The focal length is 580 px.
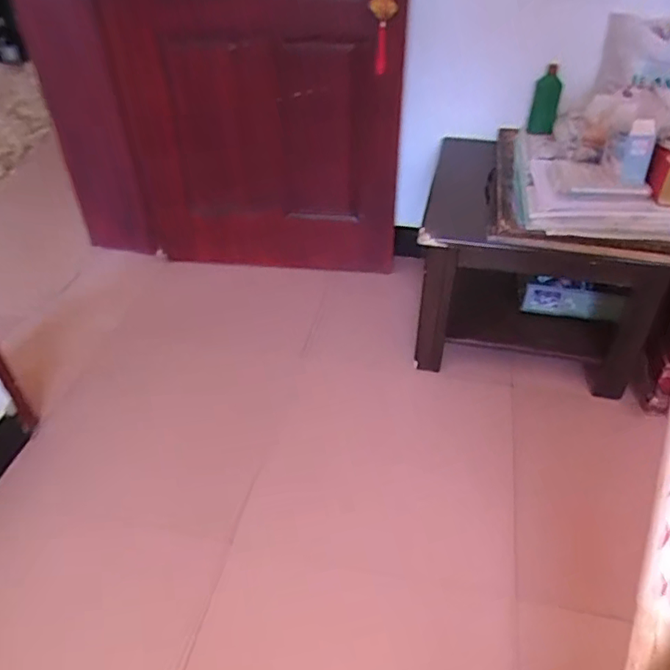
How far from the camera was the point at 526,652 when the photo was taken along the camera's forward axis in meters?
1.18

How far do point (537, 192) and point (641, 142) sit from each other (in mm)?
215

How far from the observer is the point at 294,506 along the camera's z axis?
1.34 meters

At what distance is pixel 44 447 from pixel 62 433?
55 millimetres

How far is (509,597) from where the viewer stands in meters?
1.23

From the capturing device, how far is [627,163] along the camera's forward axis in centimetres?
118.2

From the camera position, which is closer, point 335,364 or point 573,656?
point 573,656

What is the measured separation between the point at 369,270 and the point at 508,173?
0.61m

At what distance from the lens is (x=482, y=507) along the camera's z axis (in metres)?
1.37

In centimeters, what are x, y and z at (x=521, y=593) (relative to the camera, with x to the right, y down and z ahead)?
(39.3, 54.5, 122.8)

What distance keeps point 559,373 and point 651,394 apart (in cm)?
21.8

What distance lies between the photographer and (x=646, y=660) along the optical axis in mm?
401

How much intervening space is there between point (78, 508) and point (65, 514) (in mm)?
36

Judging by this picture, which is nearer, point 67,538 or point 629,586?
point 629,586

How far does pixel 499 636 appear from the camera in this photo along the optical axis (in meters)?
1.20

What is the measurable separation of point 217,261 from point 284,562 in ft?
3.69

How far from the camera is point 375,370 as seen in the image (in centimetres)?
161.1

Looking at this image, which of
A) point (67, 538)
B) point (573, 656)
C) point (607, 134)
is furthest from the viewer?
point (67, 538)

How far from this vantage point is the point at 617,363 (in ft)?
4.56

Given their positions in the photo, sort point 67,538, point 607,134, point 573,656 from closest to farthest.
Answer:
point 573,656, point 607,134, point 67,538

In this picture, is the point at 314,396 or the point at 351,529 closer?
the point at 351,529

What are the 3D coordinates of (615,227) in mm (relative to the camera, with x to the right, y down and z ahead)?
(580, -223, 1208)

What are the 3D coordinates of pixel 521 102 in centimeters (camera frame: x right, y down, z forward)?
(57.7, -71.7, 179.9)
